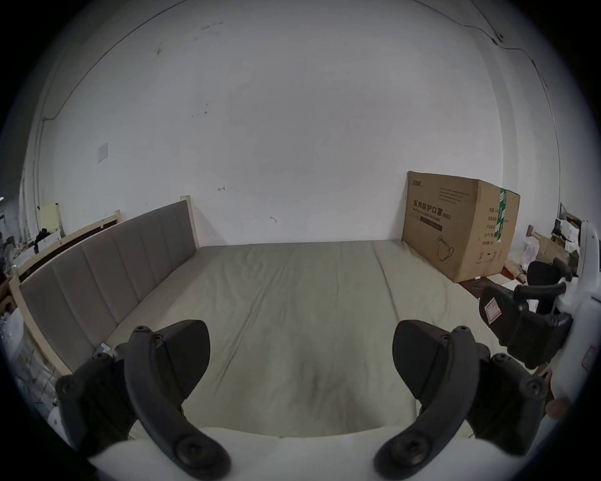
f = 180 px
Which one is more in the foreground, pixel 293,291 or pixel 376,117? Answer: pixel 293,291
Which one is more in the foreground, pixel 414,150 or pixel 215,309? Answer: pixel 215,309
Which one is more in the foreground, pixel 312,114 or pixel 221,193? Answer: pixel 312,114
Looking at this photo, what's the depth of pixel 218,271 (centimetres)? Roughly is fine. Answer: 84 cm
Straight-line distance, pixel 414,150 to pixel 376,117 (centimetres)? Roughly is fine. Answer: 35 cm
